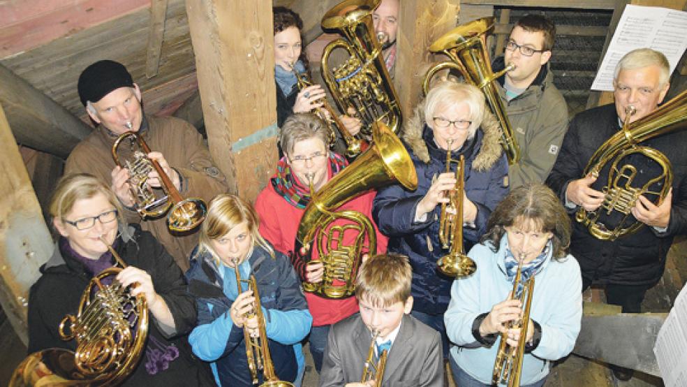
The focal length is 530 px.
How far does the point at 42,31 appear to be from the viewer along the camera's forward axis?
3.19 m

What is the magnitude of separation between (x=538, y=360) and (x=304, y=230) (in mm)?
1616

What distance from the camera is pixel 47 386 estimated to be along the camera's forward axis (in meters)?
2.35

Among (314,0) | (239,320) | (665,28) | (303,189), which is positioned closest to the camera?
(239,320)

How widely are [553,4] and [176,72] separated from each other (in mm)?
3550

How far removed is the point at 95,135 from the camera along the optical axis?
3.50m

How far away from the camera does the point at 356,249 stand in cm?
351

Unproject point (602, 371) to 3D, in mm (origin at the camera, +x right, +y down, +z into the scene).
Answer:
(2155, 1477, 4414)

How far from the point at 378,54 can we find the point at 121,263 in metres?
2.38

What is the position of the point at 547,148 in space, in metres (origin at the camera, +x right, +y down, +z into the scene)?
(1.47, -0.32, 3.83)

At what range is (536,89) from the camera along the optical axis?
12.6ft

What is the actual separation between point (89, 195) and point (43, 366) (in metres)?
0.91

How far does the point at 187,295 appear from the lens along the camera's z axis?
313 centimetres

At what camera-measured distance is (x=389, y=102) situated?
4305mm

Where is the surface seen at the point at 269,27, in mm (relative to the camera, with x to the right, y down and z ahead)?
(-457, -1019, 3266)

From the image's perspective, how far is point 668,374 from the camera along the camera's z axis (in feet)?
8.18

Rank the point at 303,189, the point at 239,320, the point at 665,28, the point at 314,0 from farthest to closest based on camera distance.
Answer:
the point at 314,0 → the point at 665,28 → the point at 303,189 → the point at 239,320

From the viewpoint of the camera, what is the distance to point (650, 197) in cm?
360

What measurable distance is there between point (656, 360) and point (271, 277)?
2114 millimetres

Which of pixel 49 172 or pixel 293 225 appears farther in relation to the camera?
pixel 49 172

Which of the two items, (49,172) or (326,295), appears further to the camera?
(49,172)

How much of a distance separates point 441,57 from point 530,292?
2.13m

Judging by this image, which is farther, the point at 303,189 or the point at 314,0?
the point at 314,0
